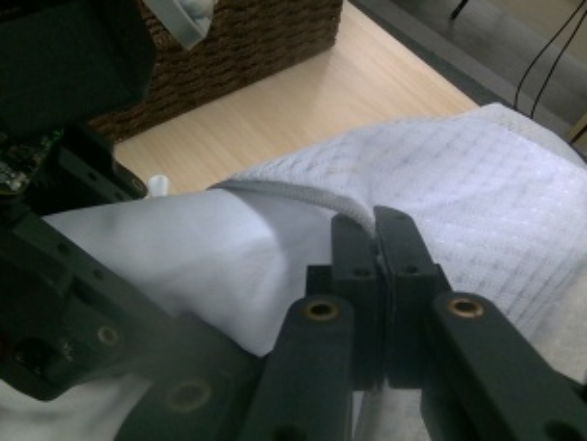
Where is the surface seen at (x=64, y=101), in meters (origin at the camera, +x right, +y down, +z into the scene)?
(-0.045, -0.024, 0.086)

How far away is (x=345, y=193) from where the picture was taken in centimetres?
11.4

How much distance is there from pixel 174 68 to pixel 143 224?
21.6 cm

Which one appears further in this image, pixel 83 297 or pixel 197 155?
pixel 197 155

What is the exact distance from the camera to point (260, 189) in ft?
0.42

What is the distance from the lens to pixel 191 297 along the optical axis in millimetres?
126

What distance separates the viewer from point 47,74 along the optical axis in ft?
0.27

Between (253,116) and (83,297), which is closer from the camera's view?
(83,297)

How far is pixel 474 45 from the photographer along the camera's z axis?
5.005 feet

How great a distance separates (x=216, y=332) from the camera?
110 millimetres

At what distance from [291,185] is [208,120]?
246 millimetres

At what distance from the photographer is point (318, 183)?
0.12m

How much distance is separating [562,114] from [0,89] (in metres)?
1.59

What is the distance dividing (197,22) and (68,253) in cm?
6.5

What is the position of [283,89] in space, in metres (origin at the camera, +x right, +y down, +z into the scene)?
(-0.008, -0.117, 0.374)

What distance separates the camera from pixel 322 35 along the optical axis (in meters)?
0.39

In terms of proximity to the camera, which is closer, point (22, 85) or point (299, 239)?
point (22, 85)
